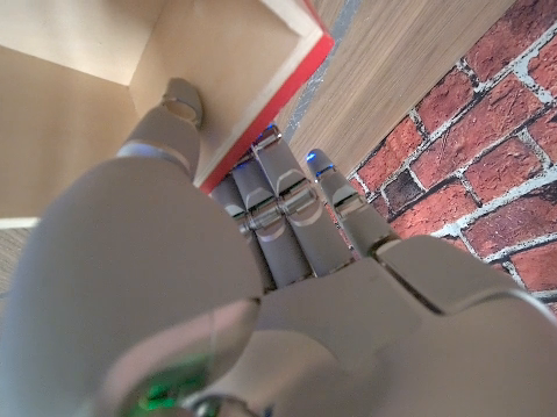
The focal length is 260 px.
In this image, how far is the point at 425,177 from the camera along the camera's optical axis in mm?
470

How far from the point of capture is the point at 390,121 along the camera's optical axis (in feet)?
1.495

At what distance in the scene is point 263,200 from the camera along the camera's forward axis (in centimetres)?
11.9

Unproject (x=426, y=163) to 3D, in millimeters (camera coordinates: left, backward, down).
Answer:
(-269, -462, -75)

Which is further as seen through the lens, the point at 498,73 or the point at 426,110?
the point at 426,110

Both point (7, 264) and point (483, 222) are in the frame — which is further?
point (483, 222)

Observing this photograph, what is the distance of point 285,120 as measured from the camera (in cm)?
32.2

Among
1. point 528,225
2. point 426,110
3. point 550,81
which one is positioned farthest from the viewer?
point 426,110

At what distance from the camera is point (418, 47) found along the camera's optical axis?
309 millimetres

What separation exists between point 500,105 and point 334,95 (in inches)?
9.88

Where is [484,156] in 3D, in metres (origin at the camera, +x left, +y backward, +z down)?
(-0.320, -0.390, -0.074)

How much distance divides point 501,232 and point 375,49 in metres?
0.342

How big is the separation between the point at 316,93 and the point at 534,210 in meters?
0.357

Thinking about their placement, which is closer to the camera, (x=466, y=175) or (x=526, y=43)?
(x=526, y=43)

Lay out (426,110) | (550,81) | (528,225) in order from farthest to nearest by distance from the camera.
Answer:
(426,110) → (528,225) → (550,81)

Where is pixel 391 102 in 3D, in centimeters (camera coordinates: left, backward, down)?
(-17.6, -40.0, -15.1)

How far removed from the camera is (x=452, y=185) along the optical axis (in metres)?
0.437

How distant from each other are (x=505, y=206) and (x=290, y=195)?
43.9 cm

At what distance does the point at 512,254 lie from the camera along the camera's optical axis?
39.7 cm

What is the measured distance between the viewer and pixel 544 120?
1.082ft

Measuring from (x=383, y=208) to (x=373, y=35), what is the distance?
0.373 meters

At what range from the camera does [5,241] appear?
0.966 feet

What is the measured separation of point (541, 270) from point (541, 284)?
0.071ft
